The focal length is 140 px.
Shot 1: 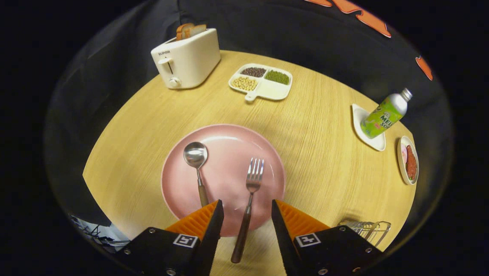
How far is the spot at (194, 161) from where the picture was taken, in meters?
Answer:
~0.231 m
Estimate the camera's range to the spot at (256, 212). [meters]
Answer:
~0.191 m
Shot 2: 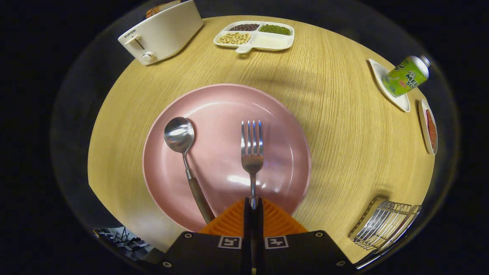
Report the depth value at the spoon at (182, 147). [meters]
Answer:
~0.169 m
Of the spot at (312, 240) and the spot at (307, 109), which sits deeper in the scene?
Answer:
the spot at (307, 109)
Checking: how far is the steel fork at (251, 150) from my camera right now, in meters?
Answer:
~0.149 m
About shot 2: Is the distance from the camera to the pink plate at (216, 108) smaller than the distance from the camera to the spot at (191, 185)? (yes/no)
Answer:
no
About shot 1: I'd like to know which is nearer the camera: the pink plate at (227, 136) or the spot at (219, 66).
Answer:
the pink plate at (227, 136)
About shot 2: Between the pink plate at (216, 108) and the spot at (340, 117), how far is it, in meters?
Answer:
~0.178 m
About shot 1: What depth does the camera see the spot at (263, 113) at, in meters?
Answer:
~0.308 m
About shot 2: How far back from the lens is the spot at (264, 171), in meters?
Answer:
~0.160 m
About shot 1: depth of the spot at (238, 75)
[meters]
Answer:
~0.371 m
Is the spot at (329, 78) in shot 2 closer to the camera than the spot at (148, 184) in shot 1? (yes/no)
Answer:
yes
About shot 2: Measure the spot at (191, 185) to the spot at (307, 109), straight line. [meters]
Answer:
~0.189 m
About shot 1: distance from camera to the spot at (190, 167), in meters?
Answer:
~0.234 m
